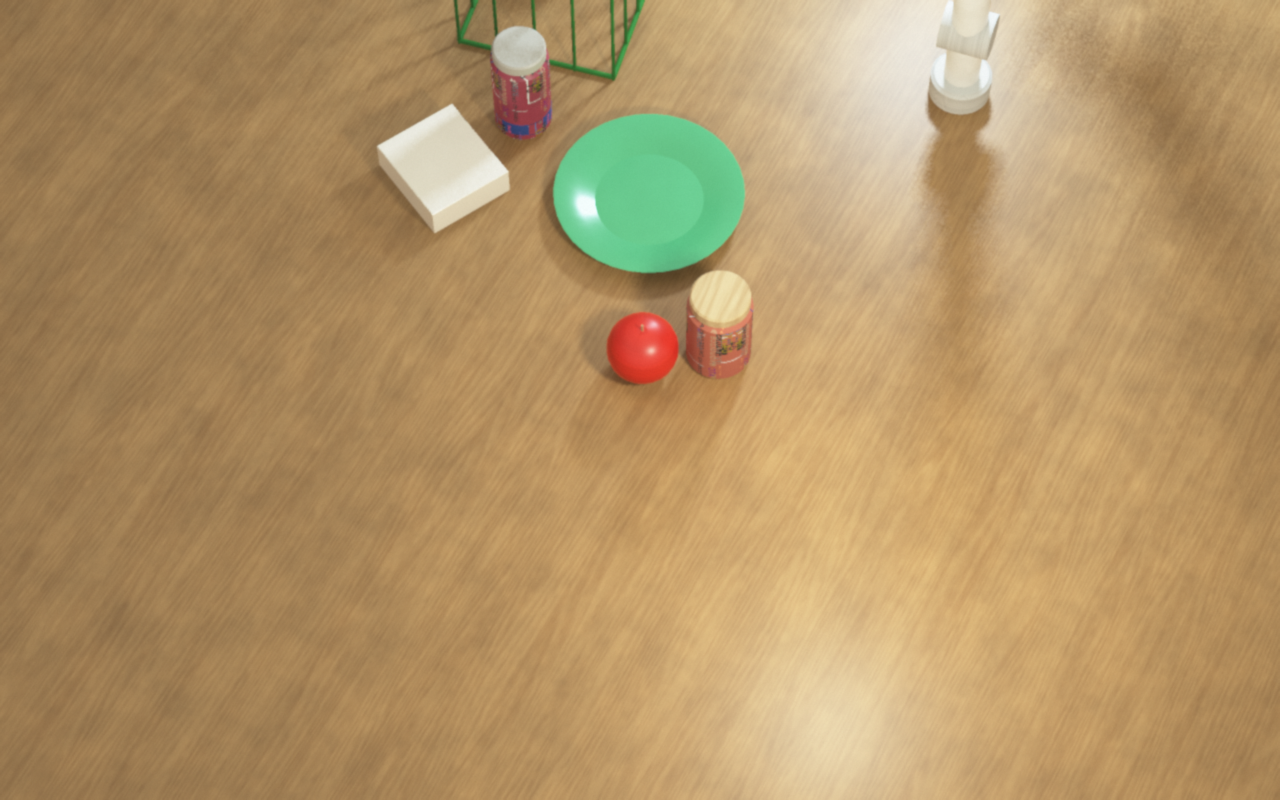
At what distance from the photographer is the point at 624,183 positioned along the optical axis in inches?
125.30

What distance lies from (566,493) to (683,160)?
432 mm

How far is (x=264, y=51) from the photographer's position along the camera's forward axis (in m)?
3.281

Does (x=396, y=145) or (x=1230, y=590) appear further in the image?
(x=396, y=145)

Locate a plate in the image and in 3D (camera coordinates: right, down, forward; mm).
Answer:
(649, 193), at (10, -226, 3176)

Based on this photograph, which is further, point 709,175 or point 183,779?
point 709,175

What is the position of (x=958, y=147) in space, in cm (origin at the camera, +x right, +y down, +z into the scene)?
(35.3, -28.0, 320.9)

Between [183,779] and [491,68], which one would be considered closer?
[183,779]

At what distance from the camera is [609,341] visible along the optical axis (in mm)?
3026

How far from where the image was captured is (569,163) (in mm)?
3181

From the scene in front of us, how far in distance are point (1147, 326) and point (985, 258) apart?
18.9 cm

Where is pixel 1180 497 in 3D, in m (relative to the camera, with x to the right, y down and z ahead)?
(0.557, 0.100, 2.987)

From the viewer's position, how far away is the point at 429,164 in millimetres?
3157

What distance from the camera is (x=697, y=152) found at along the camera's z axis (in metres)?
3.195

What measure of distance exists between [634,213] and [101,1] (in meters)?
0.678

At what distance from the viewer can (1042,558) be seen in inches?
116.26

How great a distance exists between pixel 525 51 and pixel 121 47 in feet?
1.626

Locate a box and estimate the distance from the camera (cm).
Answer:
(443, 168), 315.5 cm

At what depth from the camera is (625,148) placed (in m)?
3.201
